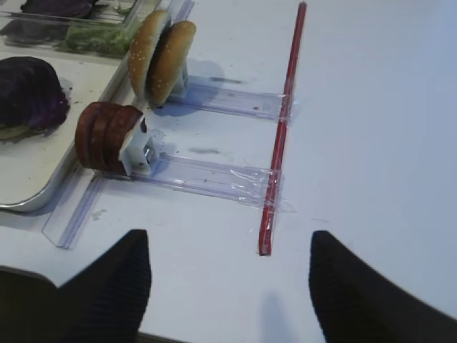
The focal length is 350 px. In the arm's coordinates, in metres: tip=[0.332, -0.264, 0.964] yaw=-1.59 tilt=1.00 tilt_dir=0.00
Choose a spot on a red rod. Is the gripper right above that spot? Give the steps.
Red rod: pixel (265, 235)
Where the gripper would land: (233, 340)
Offset right in the image ≈ 0.028 m
Offset up in the image ≈ 0.082 m
Image right, in the arm's axes = (cos(yaw), sin(yaw)) = (cos(-1.59), sin(-1.59)) = (-0.019, -1.000)
Image up, in the arm's axes = (-sin(yaw), cos(yaw)) = (1.000, -0.019)
Move = offset right × image right + offset up × image up = 0.028 × (-0.019, -1.000) + 0.082 × (1.000, -0.019) = (0.081, -0.030) m
New position = tip + move = (0.332, -0.264) + (0.081, -0.030) = (0.413, -0.294) m
Distance to move = √(0.081² + (-0.030)²) = 0.086 m
Lined up (within 0.02 m)? 0.086 ≥ 0.02, so no
